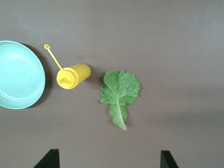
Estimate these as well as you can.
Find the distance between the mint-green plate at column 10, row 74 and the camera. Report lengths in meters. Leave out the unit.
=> 0.534
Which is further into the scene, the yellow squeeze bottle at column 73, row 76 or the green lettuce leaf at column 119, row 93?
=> green lettuce leaf
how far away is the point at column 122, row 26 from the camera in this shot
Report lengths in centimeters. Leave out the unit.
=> 48.3
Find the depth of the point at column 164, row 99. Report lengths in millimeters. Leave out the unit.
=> 507
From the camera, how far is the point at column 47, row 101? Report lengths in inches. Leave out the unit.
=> 21.5
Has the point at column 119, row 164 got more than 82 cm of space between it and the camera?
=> No.
